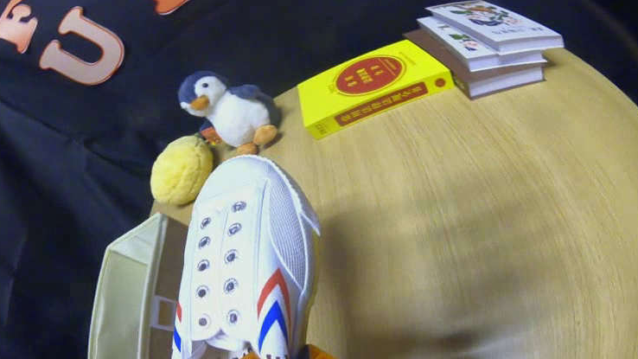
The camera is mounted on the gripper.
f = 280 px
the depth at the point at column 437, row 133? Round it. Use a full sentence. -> The estimated depth of the point at column 437, row 133 from the camera is 0.37 m.
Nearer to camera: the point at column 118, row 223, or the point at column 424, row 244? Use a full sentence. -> Comparing how far the point at column 118, row 223 and the point at column 424, row 244 are from the camera, the nearer is the point at column 424, row 244.
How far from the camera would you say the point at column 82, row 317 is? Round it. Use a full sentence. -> The distance from the camera to the point at column 82, row 317 is 0.66 m.
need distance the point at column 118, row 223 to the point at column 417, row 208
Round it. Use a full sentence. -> Taking depth into account, the point at column 118, row 223 and the point at column 417, row 208 are 1.09 m apart.
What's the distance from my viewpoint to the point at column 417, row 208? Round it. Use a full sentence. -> The distance between the camera and the point at column 417, row 208 comes out to 0.32 m.
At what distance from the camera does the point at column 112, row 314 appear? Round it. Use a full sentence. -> The camera is separated from the point at column 112, row 314 by 0.31 m.
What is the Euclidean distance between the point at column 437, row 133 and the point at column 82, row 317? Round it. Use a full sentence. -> The point at column 82, row 317 lies at a distance from the point at column 437, row 133 of about 1.25 m.
